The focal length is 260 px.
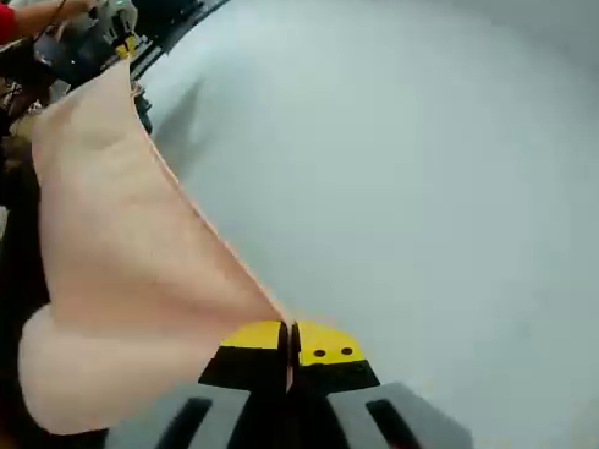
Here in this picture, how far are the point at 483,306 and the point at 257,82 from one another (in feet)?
4.208

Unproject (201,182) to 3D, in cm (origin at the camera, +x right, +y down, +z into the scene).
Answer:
(-42.3, -17.4, 104.1)

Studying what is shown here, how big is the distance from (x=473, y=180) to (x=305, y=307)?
624 mm

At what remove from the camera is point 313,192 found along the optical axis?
82.2 cm

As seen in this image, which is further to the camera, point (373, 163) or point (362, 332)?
point (373, 163)

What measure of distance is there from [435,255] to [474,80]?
0.694m

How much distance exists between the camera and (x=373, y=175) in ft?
2.488

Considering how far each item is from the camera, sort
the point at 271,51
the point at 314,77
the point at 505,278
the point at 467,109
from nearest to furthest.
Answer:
the point at 505,278 < the point at 467,109 < the point at 314,77 < the point at 271,51

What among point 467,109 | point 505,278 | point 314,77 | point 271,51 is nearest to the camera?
point 505,278

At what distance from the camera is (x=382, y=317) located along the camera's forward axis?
638 mm

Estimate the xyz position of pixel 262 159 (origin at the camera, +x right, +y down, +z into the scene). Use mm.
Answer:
(-141, -243, 942)

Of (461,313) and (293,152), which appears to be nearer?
(461,313)

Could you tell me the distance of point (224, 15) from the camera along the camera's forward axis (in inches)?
64.13

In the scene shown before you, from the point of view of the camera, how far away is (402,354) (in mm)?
586

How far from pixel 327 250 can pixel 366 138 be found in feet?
1.273

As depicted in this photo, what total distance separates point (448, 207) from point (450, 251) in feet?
0.411

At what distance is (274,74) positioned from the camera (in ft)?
3.546

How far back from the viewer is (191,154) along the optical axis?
3.684 feet

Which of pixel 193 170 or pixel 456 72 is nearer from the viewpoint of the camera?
pixel 456 72

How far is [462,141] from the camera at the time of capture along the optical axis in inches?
26.22

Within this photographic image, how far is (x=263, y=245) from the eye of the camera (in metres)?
0.839

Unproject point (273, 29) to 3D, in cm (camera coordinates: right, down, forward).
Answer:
(-15.7, -117.8, 123.7)

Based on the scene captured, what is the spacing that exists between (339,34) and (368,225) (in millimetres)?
978
